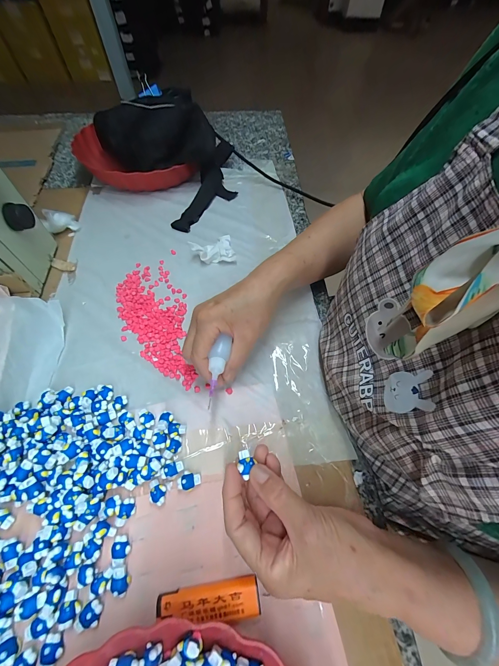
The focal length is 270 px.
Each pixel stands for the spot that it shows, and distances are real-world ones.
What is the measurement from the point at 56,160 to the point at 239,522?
75.6 centimetres

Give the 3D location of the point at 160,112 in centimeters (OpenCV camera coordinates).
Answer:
(-15.3, -37.7, 45.7)

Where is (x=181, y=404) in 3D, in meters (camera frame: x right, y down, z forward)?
(-0.076, 0.080, 0.299)

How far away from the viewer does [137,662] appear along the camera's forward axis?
0.190 meters

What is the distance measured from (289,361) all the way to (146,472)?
0.616ft

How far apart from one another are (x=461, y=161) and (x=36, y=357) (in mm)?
456

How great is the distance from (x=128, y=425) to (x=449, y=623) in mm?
292

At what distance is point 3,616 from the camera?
0.686ft

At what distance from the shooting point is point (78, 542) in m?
0.234

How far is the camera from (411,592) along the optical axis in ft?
0.555

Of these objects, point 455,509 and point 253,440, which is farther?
point 253,440

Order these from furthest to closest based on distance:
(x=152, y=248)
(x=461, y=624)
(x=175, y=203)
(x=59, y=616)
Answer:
(x=175, y=203) > (x=152, y=248) > (x=59, y=616) > (x=461, y=624)

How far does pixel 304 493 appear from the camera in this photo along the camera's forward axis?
10.22 inches

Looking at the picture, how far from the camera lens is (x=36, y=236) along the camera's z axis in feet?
1.249

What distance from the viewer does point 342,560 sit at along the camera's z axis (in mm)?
174

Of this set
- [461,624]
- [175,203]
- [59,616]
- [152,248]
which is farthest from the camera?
[175,203]

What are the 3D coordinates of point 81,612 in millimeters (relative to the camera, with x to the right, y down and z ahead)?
(-133, 221, 212)

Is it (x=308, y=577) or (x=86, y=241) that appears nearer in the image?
(x=308, y=577)

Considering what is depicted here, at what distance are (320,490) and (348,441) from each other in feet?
0.189

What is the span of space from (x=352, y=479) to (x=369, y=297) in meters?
0.179

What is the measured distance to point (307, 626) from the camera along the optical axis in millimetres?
213

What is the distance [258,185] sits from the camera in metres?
0.518

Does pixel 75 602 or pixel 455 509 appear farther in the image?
pixel 75 602
